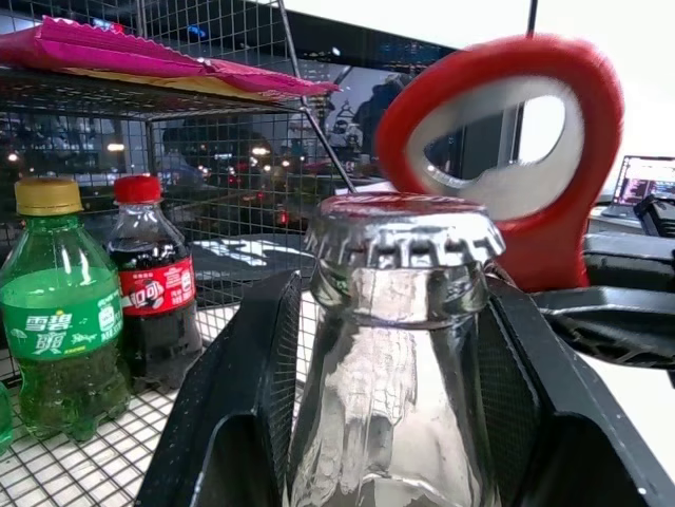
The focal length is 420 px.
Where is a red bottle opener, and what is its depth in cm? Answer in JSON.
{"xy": [540, 201], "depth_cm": 9.6}
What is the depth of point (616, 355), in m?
0.115
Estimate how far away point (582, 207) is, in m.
0.090
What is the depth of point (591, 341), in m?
0.113
